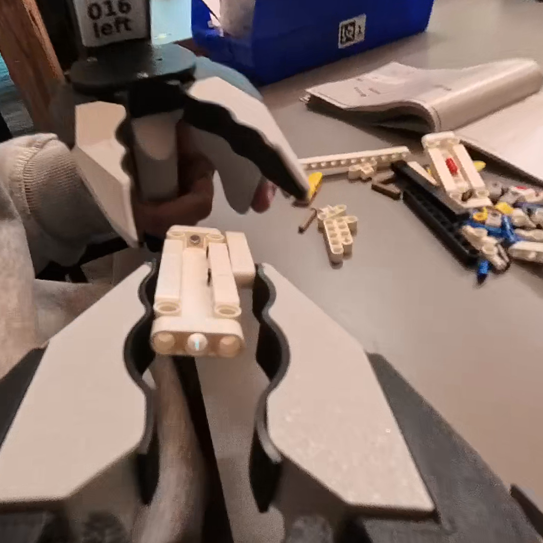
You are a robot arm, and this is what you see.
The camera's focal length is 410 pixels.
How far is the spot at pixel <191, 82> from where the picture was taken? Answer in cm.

23.4cm

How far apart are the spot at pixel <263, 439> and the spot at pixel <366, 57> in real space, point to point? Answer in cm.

62.5cm

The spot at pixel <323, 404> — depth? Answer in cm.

8.0cm

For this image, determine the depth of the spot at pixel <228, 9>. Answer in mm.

547mm

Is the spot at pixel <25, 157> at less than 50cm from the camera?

yes

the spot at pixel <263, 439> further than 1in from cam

yes

